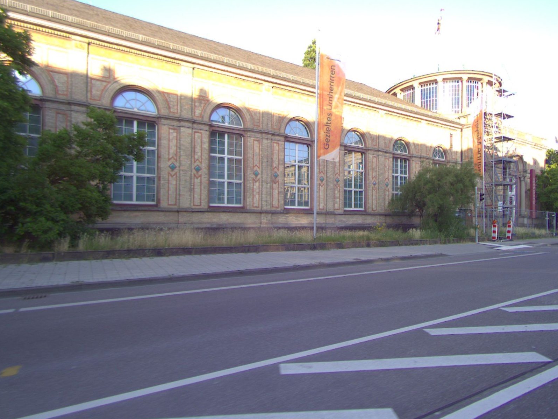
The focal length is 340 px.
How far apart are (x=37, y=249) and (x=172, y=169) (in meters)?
8.40

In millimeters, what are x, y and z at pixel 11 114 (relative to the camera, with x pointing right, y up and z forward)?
(-6613, 2246, 8894)

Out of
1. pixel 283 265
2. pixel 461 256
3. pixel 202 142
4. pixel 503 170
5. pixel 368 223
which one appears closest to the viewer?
pixel 283 265

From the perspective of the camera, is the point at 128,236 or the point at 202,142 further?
the point at 202,142

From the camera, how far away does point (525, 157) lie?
3673 cm

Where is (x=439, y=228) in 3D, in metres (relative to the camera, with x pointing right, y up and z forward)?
(10.26, -1.19, 21.46)

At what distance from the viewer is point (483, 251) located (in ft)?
52.1

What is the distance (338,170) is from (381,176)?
13.5 ft

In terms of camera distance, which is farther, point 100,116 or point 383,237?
point 383,237

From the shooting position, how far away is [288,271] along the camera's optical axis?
1053 centimetres

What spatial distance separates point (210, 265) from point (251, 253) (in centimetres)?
287

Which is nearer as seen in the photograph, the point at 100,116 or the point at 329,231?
the point at 100,116

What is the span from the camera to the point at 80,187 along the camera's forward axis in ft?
39.4

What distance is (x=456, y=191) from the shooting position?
2149 cm

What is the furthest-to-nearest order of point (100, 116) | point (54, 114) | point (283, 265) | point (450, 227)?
1. point (450, 227)
2. point (54, 114)
3. point (100, 116)
4. point (283, 265)

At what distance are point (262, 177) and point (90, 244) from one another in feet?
36.5

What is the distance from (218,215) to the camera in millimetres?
19881

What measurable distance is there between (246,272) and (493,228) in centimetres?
2020

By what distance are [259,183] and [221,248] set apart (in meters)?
8.02

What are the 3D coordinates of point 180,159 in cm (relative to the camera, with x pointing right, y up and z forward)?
(-530, 261, 1885)

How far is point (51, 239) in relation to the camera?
12.0 m

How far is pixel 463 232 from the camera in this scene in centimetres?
2144

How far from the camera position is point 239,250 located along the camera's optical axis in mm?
14053
